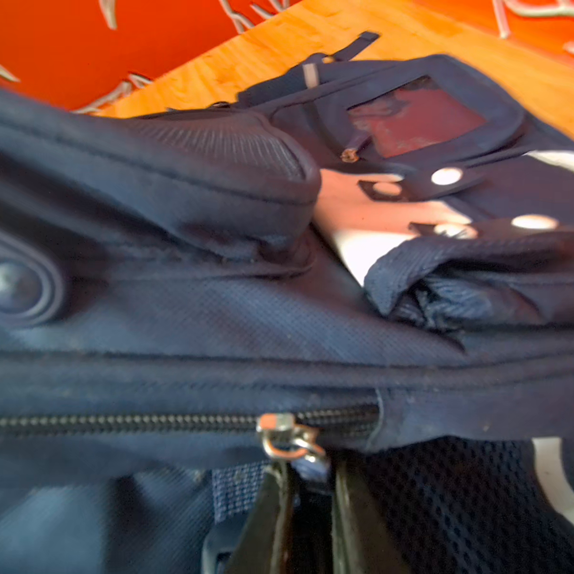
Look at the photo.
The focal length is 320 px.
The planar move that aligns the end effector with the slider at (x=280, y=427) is 0.6 centimeters left and 3.0 centimeters up.
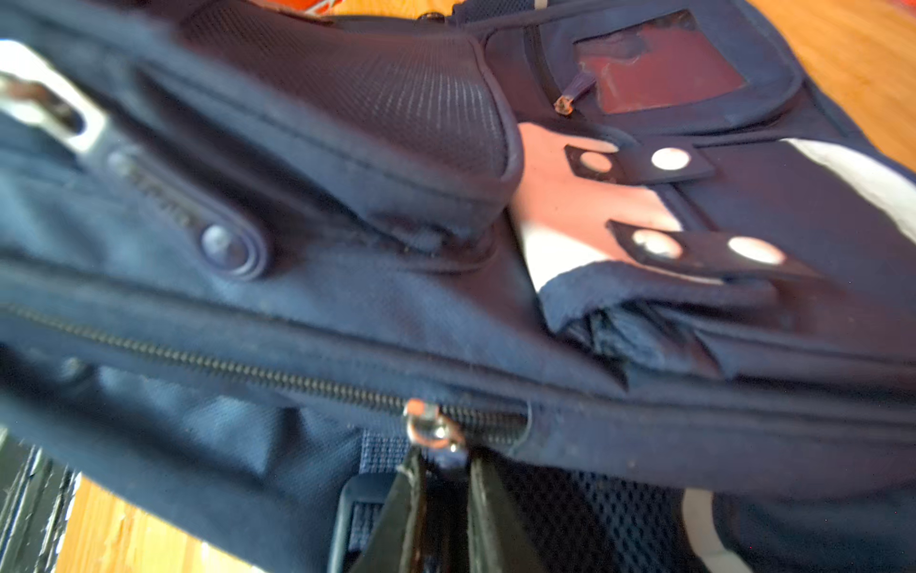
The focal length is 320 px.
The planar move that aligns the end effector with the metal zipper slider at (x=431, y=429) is 0.3 centimeters left and 2.5 centimeters up.
